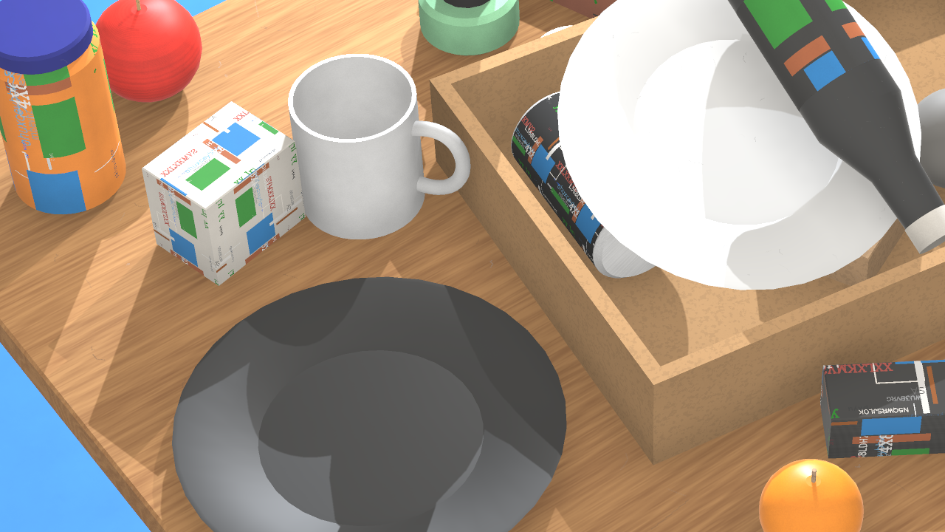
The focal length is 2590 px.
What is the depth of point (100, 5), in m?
3.044
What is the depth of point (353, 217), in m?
1.697
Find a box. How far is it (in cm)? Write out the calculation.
Pixel: (224, 192)
Opposite edges: (182, 138), (268, 246)
Apparent span = sqrt((268 - 182)**2 + (246 - 138)**2) = 138 px
Real span ~ 9.2 cm
Depth = focal length * real span / apparent span = 2590 * 9.2 / 138 = 172.7 cm
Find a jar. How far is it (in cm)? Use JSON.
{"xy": [57, 107], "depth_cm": 166.3}
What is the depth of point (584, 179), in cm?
162.0
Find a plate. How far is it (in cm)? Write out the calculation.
Pixel: (712, 150)
Opposite edges: (593, 22), (800, 284)
Apparent span = sqrt((800 - 593)**2 + (284 - 22)**2) = 334 px
Real span ~ 21.9 cm
Depth = focal length * real span / apparent span = 2590 * 21.9 / 334 = 169.8 cm
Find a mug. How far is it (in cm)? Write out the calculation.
Pixel: (370, 167)
Opposite edges: (309, 67), (411, 218)
Apparent span = sqrt((411 - 309)**2 + (218 - 67)**2) = 182 px
Real span ~ 12.0 cm
Depth = focal length * real span / apparent span = 2590 * 12.0 / 182 = 170.8 cm
